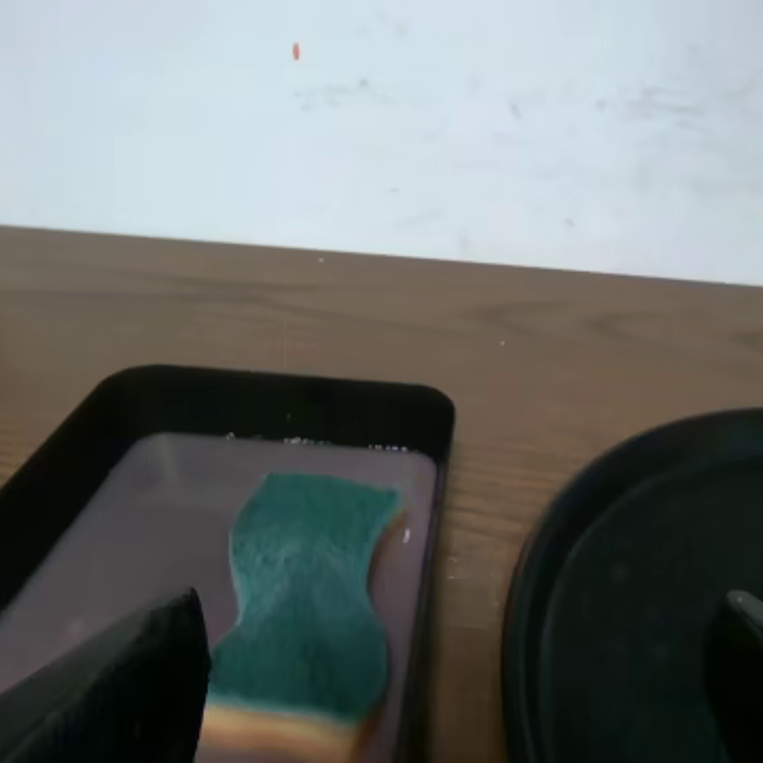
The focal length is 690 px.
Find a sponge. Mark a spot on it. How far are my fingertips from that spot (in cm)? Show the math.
Where the fingertips would meet: at (451, 626), depth ≈ 9.5 cm
Sponge: at (299, 655), depth ≈ 24.0 cm
Forward = object depth - fingertip depth = 24.0 - 9.5 = 14.5 cm
Right of the fingertips ≈ -5.5 cm
Down from the fingertips ≈ 6.2 cm
Straight-line distance = √(forward² + right² + down²) = √(14.5² + (-5.5)² + 6.2²) = 16.7 cm
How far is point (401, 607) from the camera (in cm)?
29.5
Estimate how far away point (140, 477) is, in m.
0.358
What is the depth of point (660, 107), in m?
0.525
